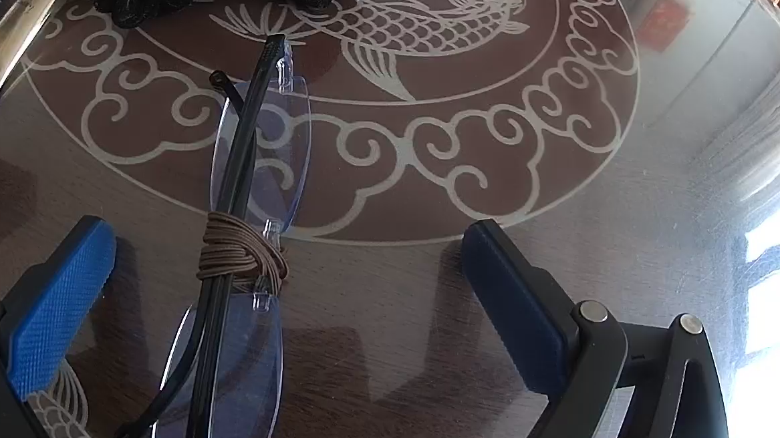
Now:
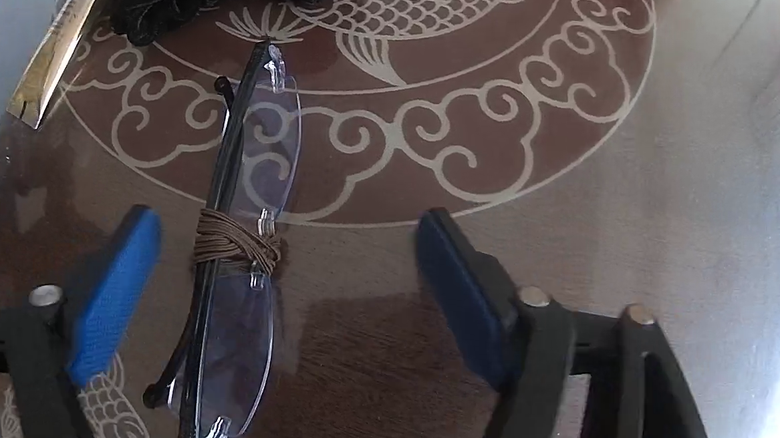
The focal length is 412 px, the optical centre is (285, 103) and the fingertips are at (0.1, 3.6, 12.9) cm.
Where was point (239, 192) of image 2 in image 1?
[248, 198]
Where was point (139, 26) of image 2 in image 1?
[128, 5]
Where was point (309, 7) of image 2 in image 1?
[312, 11]
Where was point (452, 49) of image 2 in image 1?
[458, 70]
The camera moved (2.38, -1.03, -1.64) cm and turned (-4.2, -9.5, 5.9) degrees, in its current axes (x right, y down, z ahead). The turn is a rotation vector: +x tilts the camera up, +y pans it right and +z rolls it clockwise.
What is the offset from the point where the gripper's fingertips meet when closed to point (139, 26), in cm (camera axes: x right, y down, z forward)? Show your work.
Same point in image 1: (128, 5)
Lens distortion: small
With the camera's turn undone = (128, 5) rotated by (4.2, 9.5, -5.9) degrees = (190, -9)
Shift in x = 190 - 139 = 51 px
Pixels from centre = 190 - 285 = -95 px
Depth = (focal length · move right - pixels from centre · move ahead) / shift = (412 · 2.38 - (-95) · (-1.64)) / 51 = (980.56 - 155.8) / 51 = 824.76 / 51 = 16.2 cm
Right of the camera ≈ -6.1 cm
Down from the camera ≈ -3.2 cm
From the fingertips = (right, down, depth) - fingertips = (-6.1, -3.2, 16.2) - (0.1, 3.6, 12.9) = (-6.2, -6.8, 3.3) cm
Between the fingers? no
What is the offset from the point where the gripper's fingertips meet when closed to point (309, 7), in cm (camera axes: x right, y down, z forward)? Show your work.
Same point in image 1: (312, 11)
Lens distortion: small
With the camera's turn undone = (312, 11) rotated by (4.2, 9.5, -5.9) degrees = (371, -30)
Shift in x = 371 - 309 = 62 px
Pixels from centre = 371 - 285 = 86 px
Depth = (focal length · move right - pixels from centre · move ahead) / shift = (412 · 2.38 - 86 · (-1.64)) / 62 = (980.56 - (-141.04)) / 62 = 1121.6 / 62 = 18.1 cm
Right of the camera = (x - centre x) · depth / focal length = (309 - 285) · 18.1 / 412 = 1.1 cm
Down from the camera = (y - centre y) · depth / focal length = (7 - 103) · 18.1 / 412 = -4.2 cm
From the fingertips = (right, down, depth) - fingertips = (1.1, -4.2, 18.1) - (0.1, 3.6, 12.9) = (1.0, -7.8, 5.2) cm
Between the fingers? no
